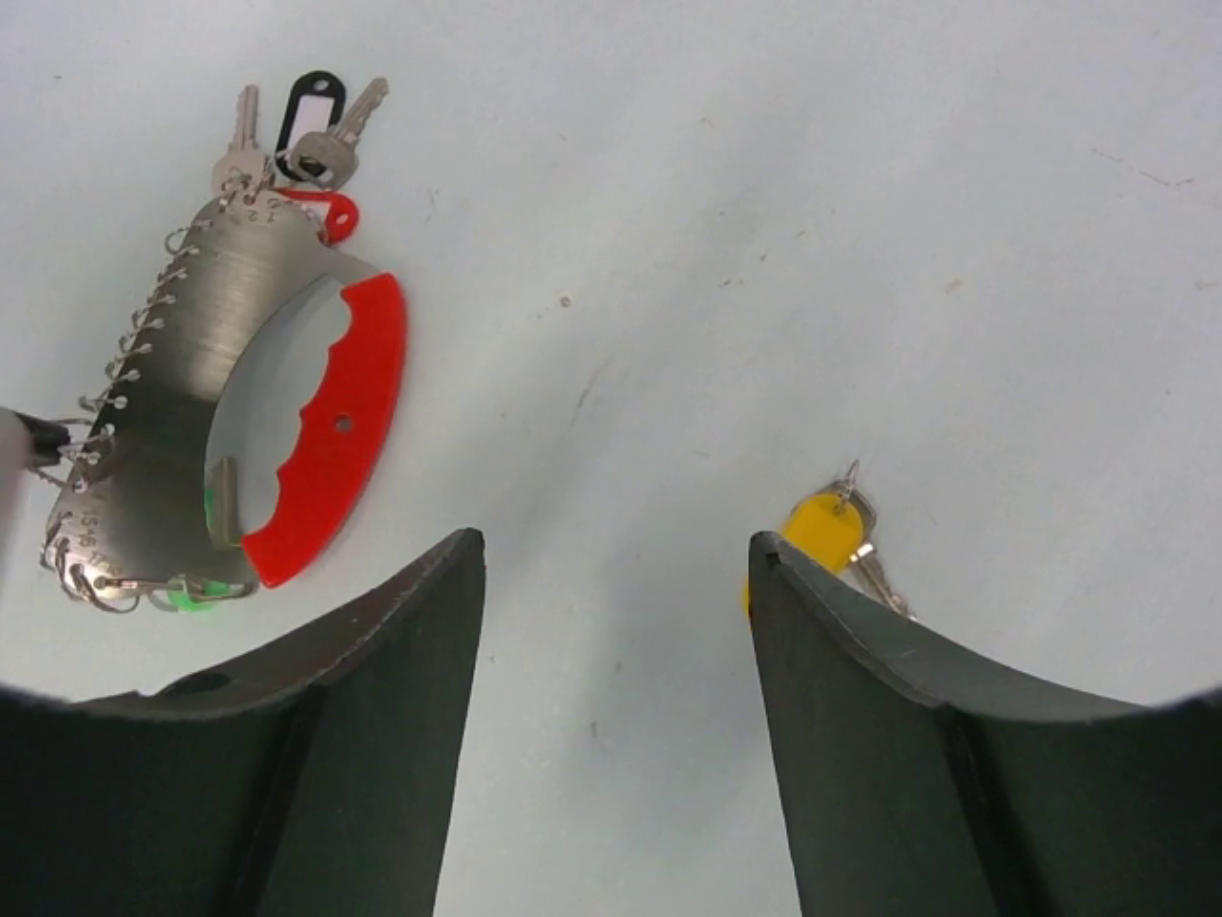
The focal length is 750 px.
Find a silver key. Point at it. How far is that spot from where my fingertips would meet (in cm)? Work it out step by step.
Where the fingertips would meet: pixel (613, 547), depth ≈ 14.9 cm
Silver key: pixel (329, 148), depth ≈ 29.4 cm
Ahead = object depth − fingertip depth = 29.4 − 14.9 = 14.5 cm
Right of the fingertips ≈ -11.4 cm
Down from the fingertips ≈ -14.2 cm
Straight-line distance = √(ahead² + right² + down²) = √(14.5² + (-11.4)² + (-14.2)²) = 23.3 cm
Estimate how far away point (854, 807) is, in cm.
8.2
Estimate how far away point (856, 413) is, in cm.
24.4
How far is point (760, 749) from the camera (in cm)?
22.5
